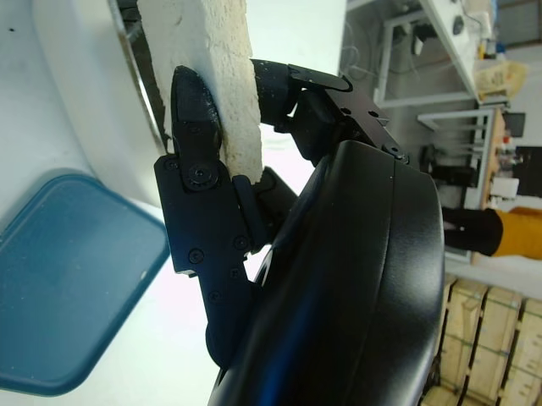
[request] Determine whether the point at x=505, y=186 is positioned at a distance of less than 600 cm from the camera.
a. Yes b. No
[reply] a. Yes
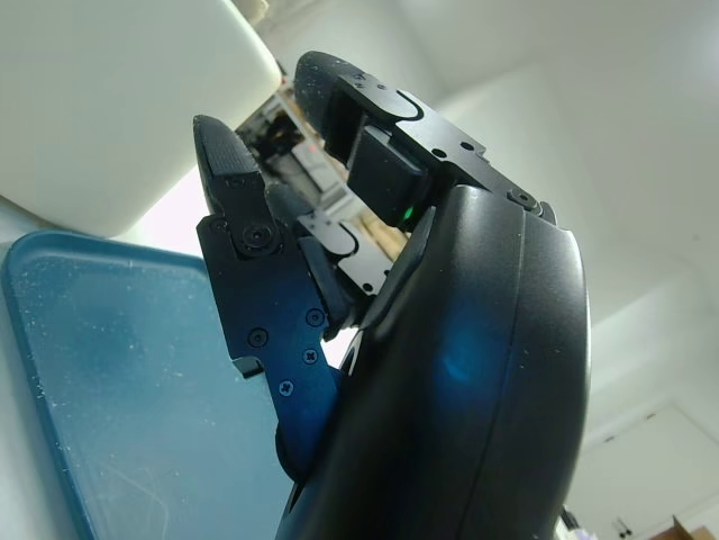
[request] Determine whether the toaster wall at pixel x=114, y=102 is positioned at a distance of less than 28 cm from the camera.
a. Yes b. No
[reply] a. Yes
